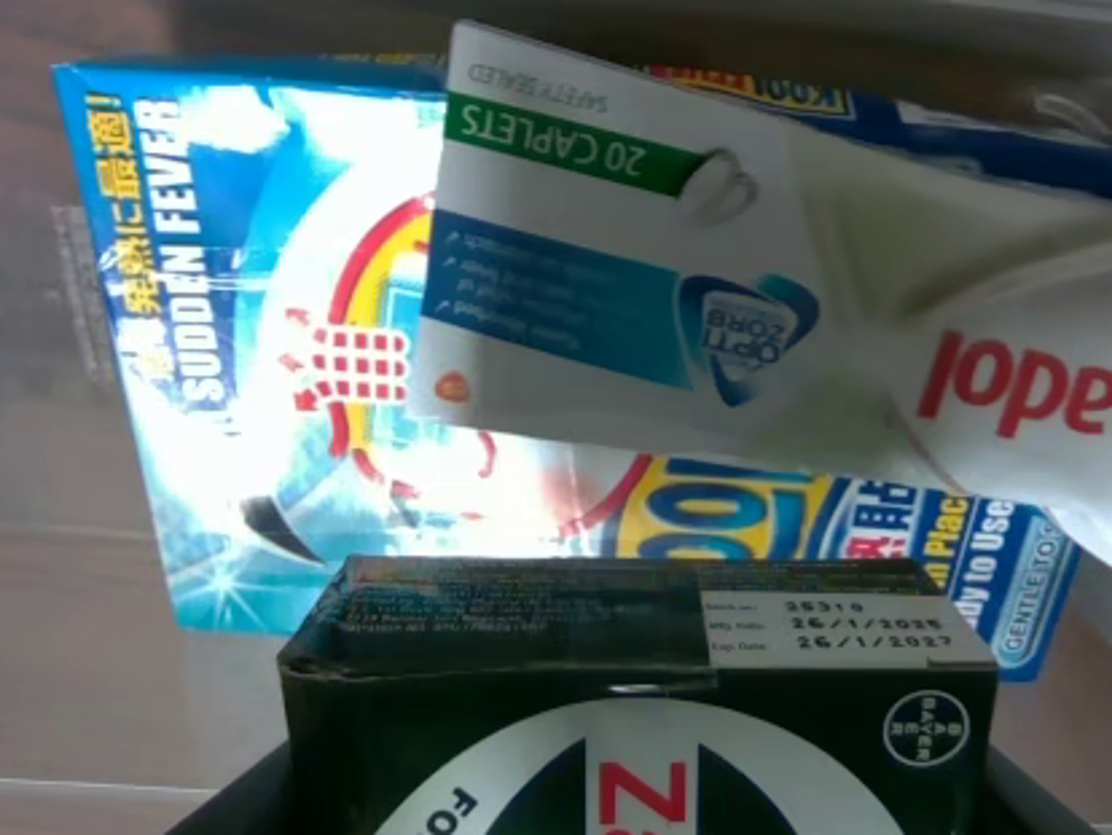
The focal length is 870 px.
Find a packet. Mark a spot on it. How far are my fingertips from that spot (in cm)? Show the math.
Where the fingertips would meet: at (640, 799), depth ≈ 9.5 cm
Packet: at (766, 296), depth ≈ 11.2 cm
Forward = object depth - fingertip depth = 11.2 - 9.5 = 1.7 cm
Right of the fingertips ≈ 1.6 cm
Down from the fingertips ≈ -5.8 cm
Distance = √(forward² + right² + down²) = √(1.7² + 1.6² + (-5.8)²) = 6.3 cm
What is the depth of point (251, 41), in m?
0.146
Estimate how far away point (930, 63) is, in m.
0.154
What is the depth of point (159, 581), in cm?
19.5
